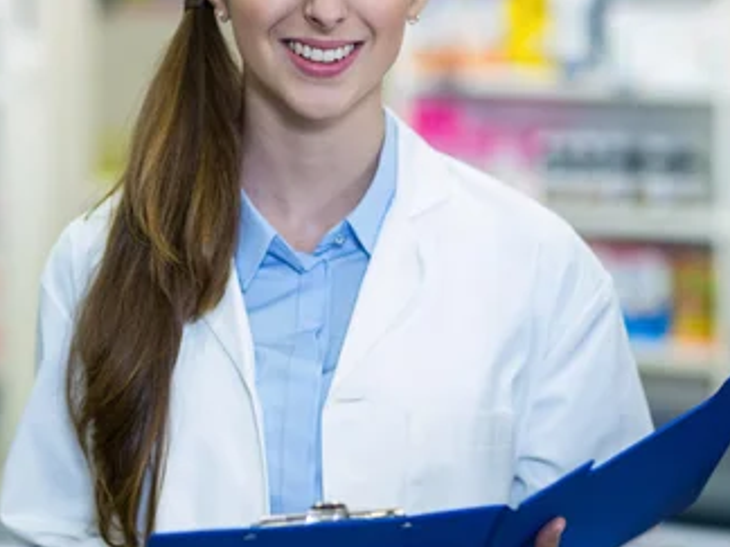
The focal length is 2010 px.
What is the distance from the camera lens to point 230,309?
6.30 feet

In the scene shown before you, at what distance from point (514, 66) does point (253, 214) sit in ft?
13.2

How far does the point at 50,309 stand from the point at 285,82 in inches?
13.4

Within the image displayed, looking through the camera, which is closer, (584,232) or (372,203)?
(372,203)

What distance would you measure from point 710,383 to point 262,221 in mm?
4003

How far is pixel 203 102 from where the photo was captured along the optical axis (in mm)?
2008

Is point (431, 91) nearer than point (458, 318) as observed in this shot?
No

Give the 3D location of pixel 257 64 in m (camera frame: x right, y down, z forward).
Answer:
(-0.10, -0.20, 1.87)

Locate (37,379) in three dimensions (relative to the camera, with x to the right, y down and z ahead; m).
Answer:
(-0.33, 0.11, 1.99)

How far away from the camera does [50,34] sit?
21.5 feet

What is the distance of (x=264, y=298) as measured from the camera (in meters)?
1.96

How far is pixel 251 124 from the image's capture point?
198 centimetres

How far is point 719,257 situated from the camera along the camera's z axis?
5.65 meters

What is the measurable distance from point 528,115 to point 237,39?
171 inches

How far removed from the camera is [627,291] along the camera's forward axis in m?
5.87

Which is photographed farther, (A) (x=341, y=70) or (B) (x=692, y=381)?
(B) (x=692, y=381)

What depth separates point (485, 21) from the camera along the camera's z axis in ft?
19.5

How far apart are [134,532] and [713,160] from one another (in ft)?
13.9

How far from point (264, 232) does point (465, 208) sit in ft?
0.65

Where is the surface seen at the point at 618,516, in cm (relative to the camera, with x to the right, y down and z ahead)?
(22, 21, 175)

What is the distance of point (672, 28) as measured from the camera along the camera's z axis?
18.7ft
